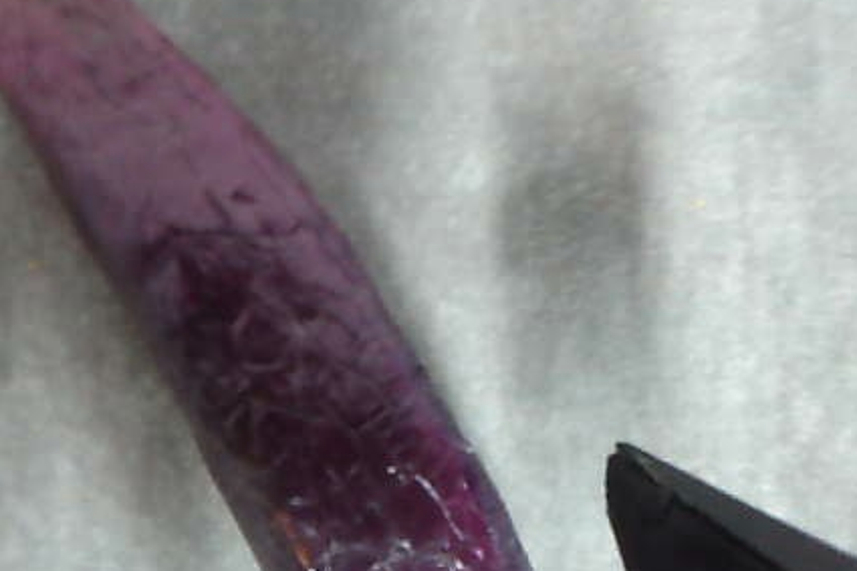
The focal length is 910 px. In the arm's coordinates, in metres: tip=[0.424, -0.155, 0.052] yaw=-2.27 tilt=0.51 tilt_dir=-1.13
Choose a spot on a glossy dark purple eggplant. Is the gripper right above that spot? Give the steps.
Glossy dark purple eggplant: pixel (378, 529)
Going straight down, the gripper lands at: (296, 477)
Gap right in the image ≈ 0.013 m
Gap up in the image ≈ -0.007 m
Image right, in the arm's axes = (cos(yaw), sin(yaw)) = (cos(-2.27), sin(-2.27)) = (-0.644, -0.765)
Image up, in the arm's axes = (-sin(yaw), cos(yaw)) = (0.765, -0.644)
Move = gap right × image right + gap up × image up = 0.013 × (-0.644, -0.765) + (-0.007) × (0.765, -0.644) = (-0.014, -0.005) m
Goal = tip + move = (0.424, -0.155) + (-0.014, -0.005) = (0.410, -0.160) m
Length of the move = √((-0.014)² + (-0.005)²) = 0.015 m
Lined up (within 0.02 m)? 0.015 < 0.02, so yes
